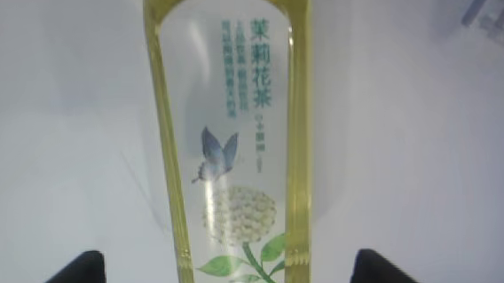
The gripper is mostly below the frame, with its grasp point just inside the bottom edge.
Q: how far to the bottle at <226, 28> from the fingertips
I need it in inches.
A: 3.1 inches
